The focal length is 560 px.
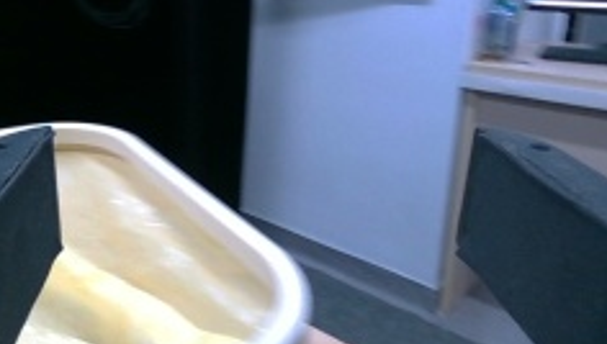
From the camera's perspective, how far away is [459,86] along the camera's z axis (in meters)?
1.514

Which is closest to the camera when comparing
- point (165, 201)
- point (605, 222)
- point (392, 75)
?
point (605, 222)

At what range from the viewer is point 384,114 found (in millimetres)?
1657

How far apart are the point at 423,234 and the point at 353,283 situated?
29.8 cm

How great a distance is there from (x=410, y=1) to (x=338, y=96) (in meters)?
0.358

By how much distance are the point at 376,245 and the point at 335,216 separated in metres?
0.158

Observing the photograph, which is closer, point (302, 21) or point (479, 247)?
point (479, 247)

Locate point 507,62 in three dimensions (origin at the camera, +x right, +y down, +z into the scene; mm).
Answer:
(518, -285, 1517)

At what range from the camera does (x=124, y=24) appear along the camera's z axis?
1.538 meters

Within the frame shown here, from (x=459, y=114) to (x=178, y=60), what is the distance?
0.782 m

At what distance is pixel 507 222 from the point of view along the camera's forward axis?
96 millimetres

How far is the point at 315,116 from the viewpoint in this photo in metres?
1.805

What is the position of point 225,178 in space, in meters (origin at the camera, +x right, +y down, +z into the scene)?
(-0.248, 0.020, 1.748)

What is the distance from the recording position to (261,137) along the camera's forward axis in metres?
1.960

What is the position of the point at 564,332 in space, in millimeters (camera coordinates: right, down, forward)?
(35, 22, 86)

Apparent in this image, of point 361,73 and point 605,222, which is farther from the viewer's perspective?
point 361,73

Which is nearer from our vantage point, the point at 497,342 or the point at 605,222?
the point at 605,222

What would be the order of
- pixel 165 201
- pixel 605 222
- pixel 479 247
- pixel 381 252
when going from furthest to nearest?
1. pixel 381 252
2. pixel 165 201
3. pixel 479 247
4. pixel 605 222

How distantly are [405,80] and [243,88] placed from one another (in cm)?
45.2

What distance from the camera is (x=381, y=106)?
1658mm

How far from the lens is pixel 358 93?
1.687 meters

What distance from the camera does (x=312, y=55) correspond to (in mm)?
1744

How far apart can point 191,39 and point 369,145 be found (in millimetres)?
611
